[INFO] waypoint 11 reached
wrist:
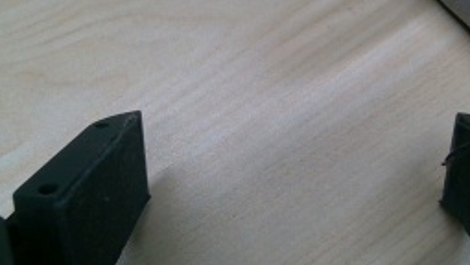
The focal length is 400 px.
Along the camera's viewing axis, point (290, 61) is 122 mm out.
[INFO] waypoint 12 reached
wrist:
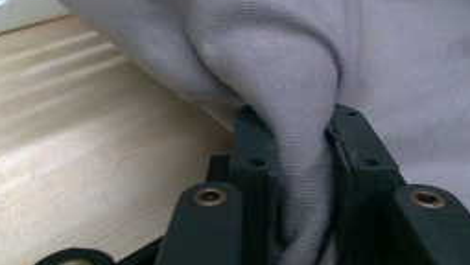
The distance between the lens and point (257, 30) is 88 mm.
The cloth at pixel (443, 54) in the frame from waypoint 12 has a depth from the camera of 137 mm.
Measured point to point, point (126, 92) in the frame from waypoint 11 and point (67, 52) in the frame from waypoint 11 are 26 mm apart.
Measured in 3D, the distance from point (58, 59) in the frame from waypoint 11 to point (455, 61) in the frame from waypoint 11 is 124 mm.
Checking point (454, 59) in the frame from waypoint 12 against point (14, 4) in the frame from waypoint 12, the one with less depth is point (454, 59) in the frame from waypoint 12.
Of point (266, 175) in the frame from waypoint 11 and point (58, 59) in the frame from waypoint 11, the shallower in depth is point (266, 175) in the frame from waypoint 11.
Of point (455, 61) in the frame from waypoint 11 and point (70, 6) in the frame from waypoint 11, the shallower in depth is point (455, 61) in the frame from waypoint 11.
